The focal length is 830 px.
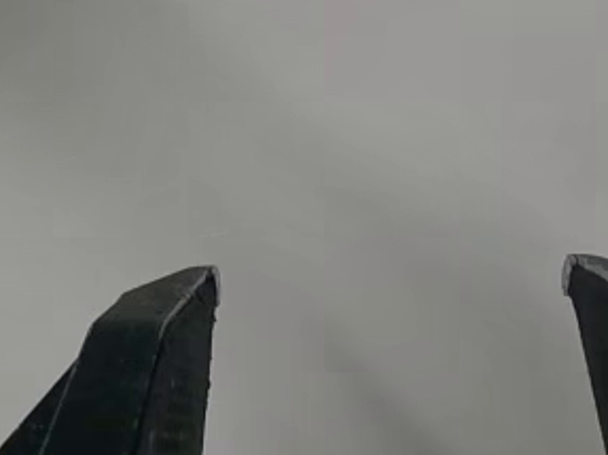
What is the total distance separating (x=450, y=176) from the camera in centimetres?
17.3

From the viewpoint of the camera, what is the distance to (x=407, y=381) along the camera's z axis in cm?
14.8

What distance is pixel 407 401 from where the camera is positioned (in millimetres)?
145

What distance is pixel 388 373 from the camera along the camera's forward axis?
5.85 inches

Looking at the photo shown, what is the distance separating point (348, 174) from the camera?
0.173 m

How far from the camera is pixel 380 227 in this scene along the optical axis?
16.7 cm
